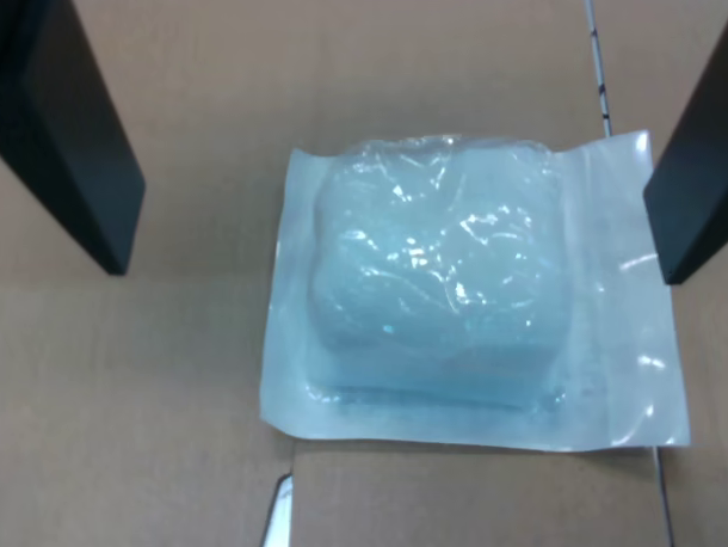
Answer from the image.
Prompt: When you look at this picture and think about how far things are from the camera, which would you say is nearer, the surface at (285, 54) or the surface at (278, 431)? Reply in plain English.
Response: The surface at (278, 431), by the look of it.

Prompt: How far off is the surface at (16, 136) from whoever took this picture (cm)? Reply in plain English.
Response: That's 9.0 centimetres.

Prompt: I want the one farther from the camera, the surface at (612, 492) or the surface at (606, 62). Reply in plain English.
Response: The farther one is the surface at (606, 62).

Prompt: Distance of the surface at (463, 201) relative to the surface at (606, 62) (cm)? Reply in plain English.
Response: About 8.0 centimetres apart.

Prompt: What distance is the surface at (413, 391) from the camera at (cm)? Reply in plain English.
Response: Close to 15.9 centimetres.

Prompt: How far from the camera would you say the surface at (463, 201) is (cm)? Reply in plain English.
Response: About 15.0 centimetres from the camera.

